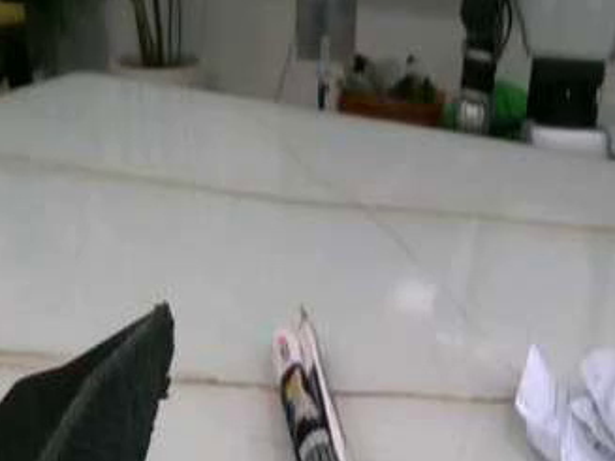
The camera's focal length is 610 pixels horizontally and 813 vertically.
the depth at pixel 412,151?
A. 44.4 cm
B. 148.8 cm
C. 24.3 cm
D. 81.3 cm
D
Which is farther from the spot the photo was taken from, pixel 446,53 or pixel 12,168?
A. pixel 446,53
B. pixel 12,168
A
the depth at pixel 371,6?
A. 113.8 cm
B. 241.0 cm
B
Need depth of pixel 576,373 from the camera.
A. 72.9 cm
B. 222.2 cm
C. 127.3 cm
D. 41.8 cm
D
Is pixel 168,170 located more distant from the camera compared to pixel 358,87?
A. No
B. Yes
A
